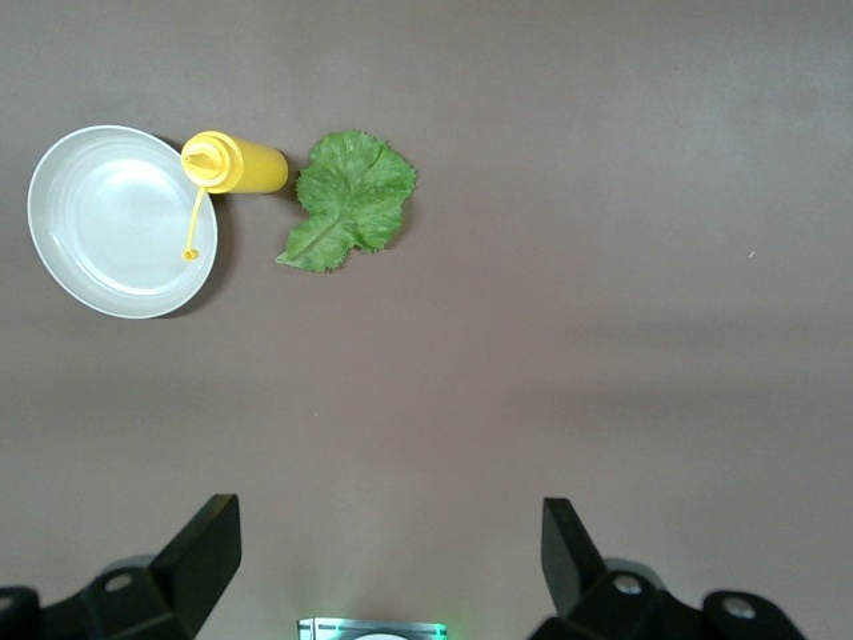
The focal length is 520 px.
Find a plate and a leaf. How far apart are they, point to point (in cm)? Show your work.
Plate: pixel (111, 199), depth ≈ 54.5 cm
Leaf: pixel (356, 183), depth ≈ 52.4 cm
Gap across the image ≈ 26.5 cm
Depth gap = 54.5 − 52.4 = 2.1 cm
Total distance = √(gap across the image² + depth gap²) = √(26.5² + 2.1²) = 26.6 cm
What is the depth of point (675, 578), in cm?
63.5
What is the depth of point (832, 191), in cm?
52.2
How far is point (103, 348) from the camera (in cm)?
59.2
